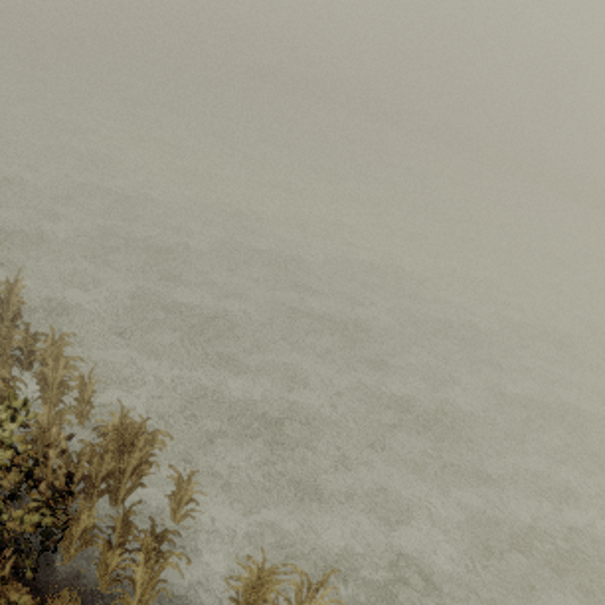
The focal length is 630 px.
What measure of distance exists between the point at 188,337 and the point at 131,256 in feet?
17.3

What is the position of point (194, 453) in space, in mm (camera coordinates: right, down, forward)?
(-2326, 3252, 13059)

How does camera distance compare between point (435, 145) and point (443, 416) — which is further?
point (435, 145)

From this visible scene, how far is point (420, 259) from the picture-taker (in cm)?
3163

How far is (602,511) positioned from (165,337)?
1218cm

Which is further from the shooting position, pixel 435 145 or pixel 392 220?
pixel 435 145

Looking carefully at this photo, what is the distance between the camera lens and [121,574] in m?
8.88

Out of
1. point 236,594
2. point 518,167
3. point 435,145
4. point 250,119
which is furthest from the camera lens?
point 435,145

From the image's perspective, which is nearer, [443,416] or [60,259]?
[443,416]

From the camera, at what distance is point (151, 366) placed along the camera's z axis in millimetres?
15648

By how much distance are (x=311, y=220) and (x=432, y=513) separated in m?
20.5

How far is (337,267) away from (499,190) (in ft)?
112

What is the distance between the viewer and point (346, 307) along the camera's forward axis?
22986 millimetres

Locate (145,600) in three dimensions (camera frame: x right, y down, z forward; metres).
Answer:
(-2.34, 4.42, 8.63)

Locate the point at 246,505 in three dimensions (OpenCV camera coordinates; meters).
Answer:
(-1.14, 4.05, 12.08)

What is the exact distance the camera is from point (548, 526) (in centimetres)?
1465

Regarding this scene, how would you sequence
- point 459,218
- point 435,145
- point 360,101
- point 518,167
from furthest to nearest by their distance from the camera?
point 360,101 > point 435,145 > point 518,167 > point 459,218
